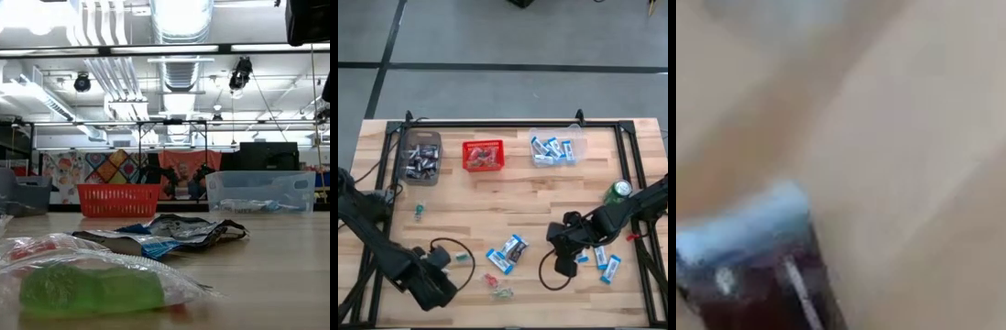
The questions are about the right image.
<question>What's the depth to the dark brown mini bar @ (778, 318)? Report lengths in centimeters. Reply in plain English.</question>
<answer>Maybe 14.2 centimeters.</answer>
<question>What's the depth to the spot at (756, 145)? Report lengths in centimeters. Reply in plain English.</question>
<answer>14.6 centimeters.</answer>
<question>what depth is the spot at (903, 179) at
Report lengths in centimeters. Reply in plain English.</question>
<answer>Maybe 15.2 centimeters.</answer>
